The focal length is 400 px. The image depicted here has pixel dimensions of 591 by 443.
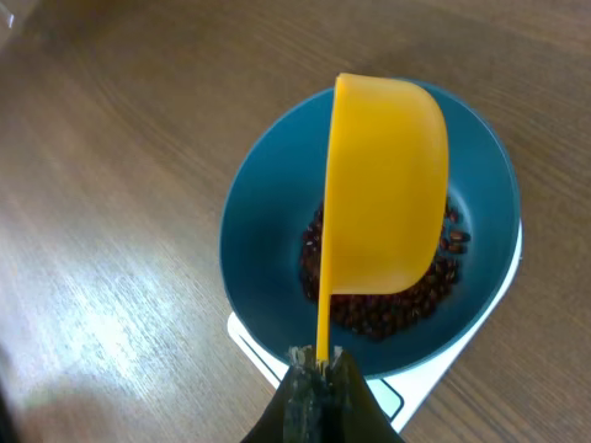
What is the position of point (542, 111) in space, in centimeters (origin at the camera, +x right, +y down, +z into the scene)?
(18.5, -8.2, 28.2)

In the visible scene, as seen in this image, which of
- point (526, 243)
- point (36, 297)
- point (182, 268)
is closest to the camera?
point (526, 243)

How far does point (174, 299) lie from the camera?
0.386 m

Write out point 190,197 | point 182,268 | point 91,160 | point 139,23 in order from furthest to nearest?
point 139,23
point 91,160
point 190,197
point 182,268

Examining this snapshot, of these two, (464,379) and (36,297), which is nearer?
(464,379)

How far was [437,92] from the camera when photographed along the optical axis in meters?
0.211

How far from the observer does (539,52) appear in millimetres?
297

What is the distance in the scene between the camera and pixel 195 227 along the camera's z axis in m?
0.404

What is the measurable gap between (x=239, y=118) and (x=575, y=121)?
30.5cm

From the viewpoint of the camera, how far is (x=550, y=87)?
0.285 meters

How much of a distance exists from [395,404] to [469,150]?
0.531 ft

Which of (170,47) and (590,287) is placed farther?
(170,47)

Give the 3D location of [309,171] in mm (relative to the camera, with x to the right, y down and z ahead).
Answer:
(11, -36, 287)

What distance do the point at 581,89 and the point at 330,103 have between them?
19.0 centimetres

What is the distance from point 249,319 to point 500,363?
0.162 metres

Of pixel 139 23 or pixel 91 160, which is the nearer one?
pixel 91 160

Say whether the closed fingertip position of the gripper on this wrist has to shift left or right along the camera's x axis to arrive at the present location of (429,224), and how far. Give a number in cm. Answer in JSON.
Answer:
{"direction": "right", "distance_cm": 2.8}

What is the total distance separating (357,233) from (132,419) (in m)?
0.353

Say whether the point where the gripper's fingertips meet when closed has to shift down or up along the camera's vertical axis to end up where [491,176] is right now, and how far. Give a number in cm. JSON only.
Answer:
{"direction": "up", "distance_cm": 5.8}

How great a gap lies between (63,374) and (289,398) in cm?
44.2

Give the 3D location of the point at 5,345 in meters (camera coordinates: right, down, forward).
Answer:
(-0.328, 0.141, 0.480)

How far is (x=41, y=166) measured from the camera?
573mm

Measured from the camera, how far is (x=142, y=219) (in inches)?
17.46

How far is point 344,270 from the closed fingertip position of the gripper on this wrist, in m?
0.024

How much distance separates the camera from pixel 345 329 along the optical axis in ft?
0.844

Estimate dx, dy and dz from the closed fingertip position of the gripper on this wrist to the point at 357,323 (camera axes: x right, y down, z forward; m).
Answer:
(0.032, 0.031, 0.160)

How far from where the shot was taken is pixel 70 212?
1.659 feet
